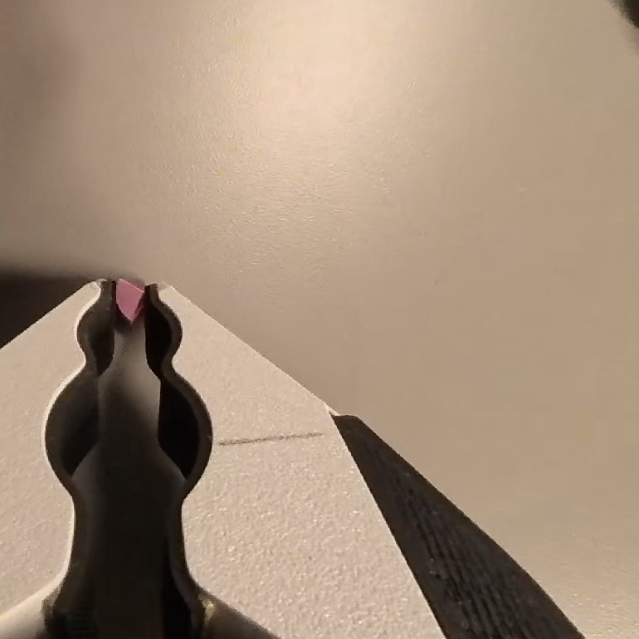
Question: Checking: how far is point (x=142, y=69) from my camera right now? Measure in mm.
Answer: 171mm.

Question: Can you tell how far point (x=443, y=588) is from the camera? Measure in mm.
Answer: 77mm.

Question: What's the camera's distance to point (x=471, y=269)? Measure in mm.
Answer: 179mm.

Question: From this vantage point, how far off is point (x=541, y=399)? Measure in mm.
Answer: 172mm.

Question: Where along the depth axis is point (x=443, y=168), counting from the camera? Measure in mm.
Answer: 187mm.

